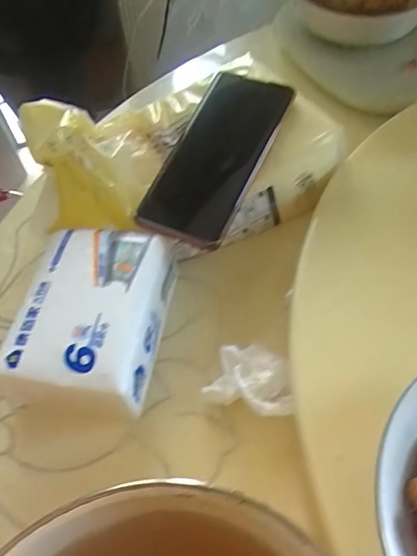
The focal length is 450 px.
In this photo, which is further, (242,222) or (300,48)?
(300,48)

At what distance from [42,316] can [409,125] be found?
1.169 ft

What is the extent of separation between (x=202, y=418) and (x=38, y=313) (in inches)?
5.30

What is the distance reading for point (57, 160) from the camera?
1.157 feet

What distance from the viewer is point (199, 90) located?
40.1 cm

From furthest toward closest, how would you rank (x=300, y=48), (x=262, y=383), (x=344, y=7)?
(x=300, y=48) > (x=344, y=7) > (x=262, y=383)

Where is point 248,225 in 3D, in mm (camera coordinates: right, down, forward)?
(35, -45, 389)

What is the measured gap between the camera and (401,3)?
0.471 m

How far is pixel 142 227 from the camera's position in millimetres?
347

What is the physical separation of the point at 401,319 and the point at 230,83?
0.255 m

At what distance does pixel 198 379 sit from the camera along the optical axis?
0.331m

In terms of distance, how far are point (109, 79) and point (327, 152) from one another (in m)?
0.645

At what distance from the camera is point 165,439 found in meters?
0.314

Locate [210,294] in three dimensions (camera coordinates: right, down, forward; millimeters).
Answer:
(2, 14, 373)

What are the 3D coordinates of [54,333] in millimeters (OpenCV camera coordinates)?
(-101, 36, 298)

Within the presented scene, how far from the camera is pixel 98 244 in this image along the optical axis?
340mm

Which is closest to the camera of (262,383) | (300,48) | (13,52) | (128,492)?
(128,492)

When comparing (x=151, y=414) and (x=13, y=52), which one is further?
(x=13, y=52)

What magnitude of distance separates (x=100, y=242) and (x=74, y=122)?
109 mm

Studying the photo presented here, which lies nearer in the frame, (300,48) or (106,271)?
(106,271)

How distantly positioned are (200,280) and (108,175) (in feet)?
0.368

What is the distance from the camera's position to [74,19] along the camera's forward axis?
2.314ft

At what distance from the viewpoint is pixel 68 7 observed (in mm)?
670
